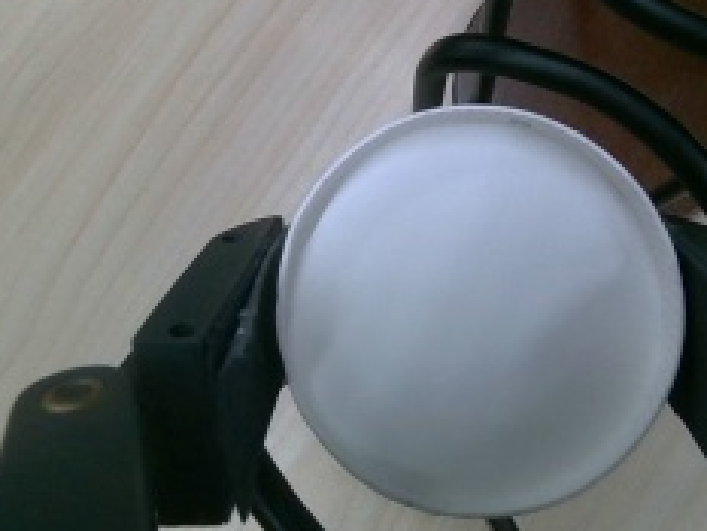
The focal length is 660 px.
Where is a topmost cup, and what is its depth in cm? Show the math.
Position in the image: (483, 304)
Edges: (480, 107), (480, 517)
Size in the image = 517 - 107 = 410 px
True size ≈ 5.0 cm
Distance from the camera = focal length × true size / size in the image = 660 × 5.0 / 410 = 8.0 cm
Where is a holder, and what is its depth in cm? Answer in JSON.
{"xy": [611, 86], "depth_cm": 10.8}
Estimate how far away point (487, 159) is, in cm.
8.3
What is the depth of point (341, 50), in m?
0.248
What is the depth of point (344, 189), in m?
0.084
